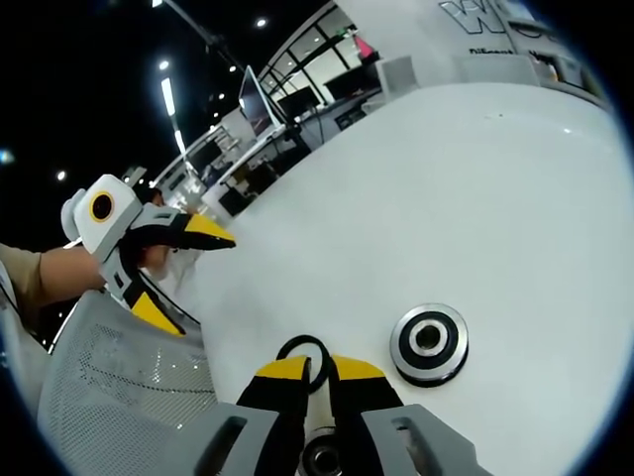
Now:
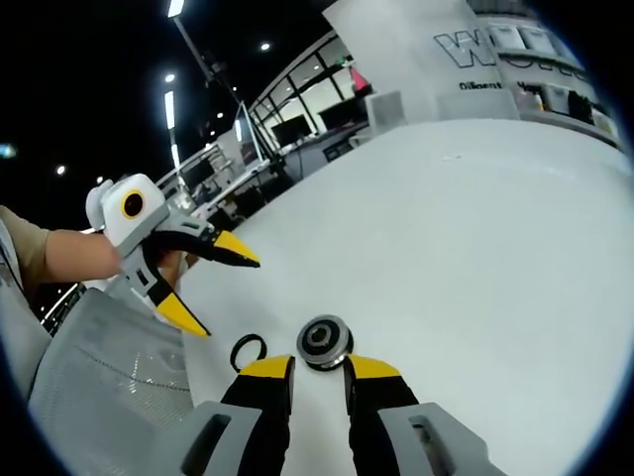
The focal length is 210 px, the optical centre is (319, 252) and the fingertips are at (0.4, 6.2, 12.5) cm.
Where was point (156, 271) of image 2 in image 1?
[134, 271]
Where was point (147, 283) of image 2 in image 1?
[122, 285]
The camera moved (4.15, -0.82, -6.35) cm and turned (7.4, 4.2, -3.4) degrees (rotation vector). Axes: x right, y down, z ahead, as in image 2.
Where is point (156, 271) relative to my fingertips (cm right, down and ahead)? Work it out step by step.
Same point in image 1: (134, 271)
Lens distortion: too large to triangulate
Depth by eye ~ 15.2 cm
Right of the camera ~ -15.3 cm
Down from the camera ~ 1.8 cm
Offset = (right, down, depth) - fingertips = (-15.3, 1.8, 15.2) - (0.4, 6.2, 12.5) = (-15.7, -4.4, 2.7) cm
Would closing now pinch that exact spot? no
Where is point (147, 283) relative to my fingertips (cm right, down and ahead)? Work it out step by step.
Same point in image 1: (122, 285)
Lens distortion: too large to triangulate
Depth by eye ~ 13.8 cm
Right of the camera ~ -15.3 cm
Down from the camera ~ 2.7 cm
Offset = (right, down, depth) - fingertips = (-15.3, 2.7, 13.8) - (0.4, 6.2, 12.5) = (-15.7, -3.5, 1.3) cm
Would closing now pinch that exact spot? no
